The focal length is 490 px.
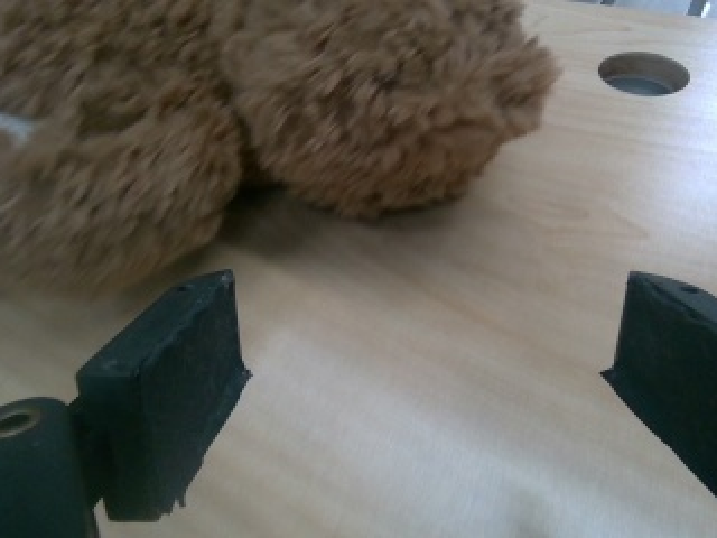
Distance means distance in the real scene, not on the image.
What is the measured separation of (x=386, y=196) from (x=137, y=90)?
0.100 metres

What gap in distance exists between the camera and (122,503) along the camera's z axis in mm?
68

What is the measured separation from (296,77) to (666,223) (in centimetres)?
16.7

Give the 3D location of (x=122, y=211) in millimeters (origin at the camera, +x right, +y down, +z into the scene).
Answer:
(-80, -19, 169)

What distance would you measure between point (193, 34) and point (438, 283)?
0.437 feet

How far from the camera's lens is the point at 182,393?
0.075 m

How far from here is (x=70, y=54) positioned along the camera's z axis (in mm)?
177

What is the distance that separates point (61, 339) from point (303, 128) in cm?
13.5

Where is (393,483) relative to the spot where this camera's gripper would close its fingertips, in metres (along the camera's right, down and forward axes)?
(-0.004, 0.061, 0.042)

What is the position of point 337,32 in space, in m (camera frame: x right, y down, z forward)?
(-0.007, -0.076, 0.157)

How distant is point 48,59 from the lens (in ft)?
0.577

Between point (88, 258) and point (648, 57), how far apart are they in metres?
0.326

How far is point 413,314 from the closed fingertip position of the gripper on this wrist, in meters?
0.082

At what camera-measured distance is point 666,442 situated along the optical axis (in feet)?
0.264

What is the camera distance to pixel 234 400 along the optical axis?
0.093 metres

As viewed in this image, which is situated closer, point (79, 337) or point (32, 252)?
point (32, 252)

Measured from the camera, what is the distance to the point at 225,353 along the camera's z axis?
0.296ft

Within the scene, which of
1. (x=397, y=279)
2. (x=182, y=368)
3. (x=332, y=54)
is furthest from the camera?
(x=397, y=279)

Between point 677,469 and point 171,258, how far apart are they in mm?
190

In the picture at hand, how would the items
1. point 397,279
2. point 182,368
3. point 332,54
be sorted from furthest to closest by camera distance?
point 397,279 → point 332,54 → point 182,368

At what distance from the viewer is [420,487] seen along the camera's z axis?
0.497ft

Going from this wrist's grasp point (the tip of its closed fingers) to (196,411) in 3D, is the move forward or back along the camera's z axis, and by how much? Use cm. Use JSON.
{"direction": "back", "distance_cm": 3.2}

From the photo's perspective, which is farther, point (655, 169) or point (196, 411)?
point (655, 169)

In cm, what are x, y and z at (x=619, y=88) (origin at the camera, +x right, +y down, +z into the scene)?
(15.5, -10.7, 27.9)

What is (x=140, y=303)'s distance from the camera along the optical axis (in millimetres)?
215

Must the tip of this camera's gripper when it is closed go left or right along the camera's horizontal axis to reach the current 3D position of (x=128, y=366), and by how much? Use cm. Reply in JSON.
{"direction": "left", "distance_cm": 4.5}

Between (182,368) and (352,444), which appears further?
(352,444)
